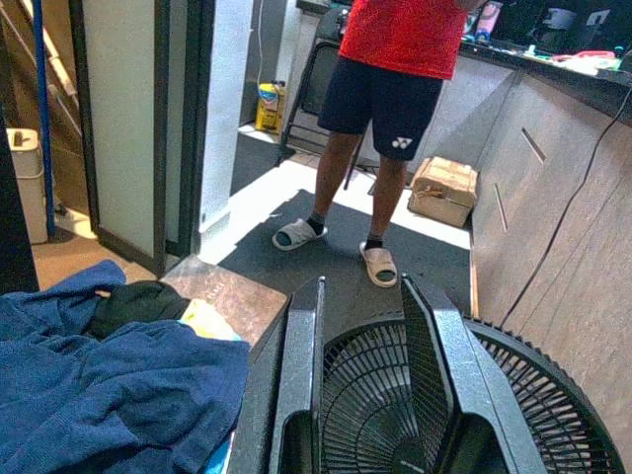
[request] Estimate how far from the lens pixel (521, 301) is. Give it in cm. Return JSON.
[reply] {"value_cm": 101.3}
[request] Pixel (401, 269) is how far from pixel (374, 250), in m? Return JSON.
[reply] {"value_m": 0.141}
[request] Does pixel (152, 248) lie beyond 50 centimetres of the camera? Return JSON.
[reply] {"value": true}
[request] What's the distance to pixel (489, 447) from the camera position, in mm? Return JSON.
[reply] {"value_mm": 65}
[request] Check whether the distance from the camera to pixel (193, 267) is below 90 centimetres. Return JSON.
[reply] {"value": false}
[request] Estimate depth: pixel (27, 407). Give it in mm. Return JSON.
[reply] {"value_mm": 334}
